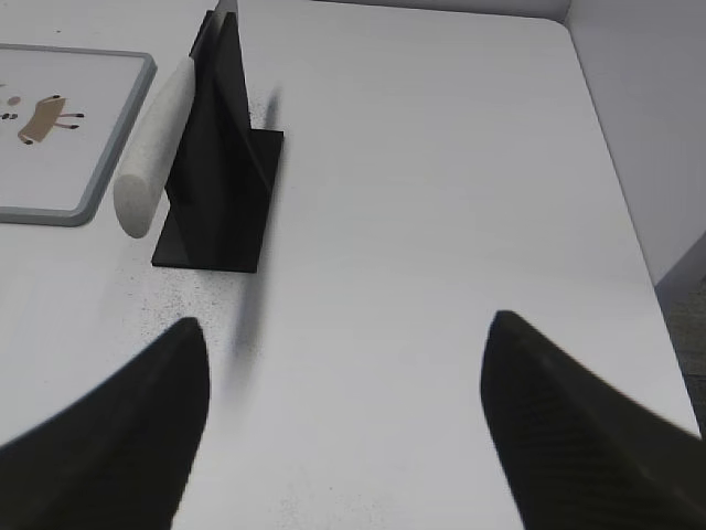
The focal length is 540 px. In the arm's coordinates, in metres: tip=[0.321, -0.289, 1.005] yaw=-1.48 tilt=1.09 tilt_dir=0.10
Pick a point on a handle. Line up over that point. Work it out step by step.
Handle: pixel (156, 145)
Going straight down, the gripper lands: below the picture
Offset right in the picture ≈ -0.097 m
Offset up in the picture ≈ 0.159 m
Picture right, in the arm's axes = (cos(yaw), sin(yaw)) = (cos(-1.48), sin(-1.48)) = (0.091, -0.996)
Picture up, in the arm's axes = (-sin(yaw), cos(yaw)) = (0.996, 0.091)
Move = offset right · picture right + offset up · picture up = -0.097 · (0.091, -0.996) + 0.159 · (0.996, 0.091) = (0.150, 0.111) m
New position = tip + move = (0.321, -0.289) + (0.150, 0.111) = (0.471, -0.178) m
Distance to move = √(0.150² + 0.111²) = 0.187 m
Already lined up (within 0.02 m)? 0.187 ≥ 0.02, so no
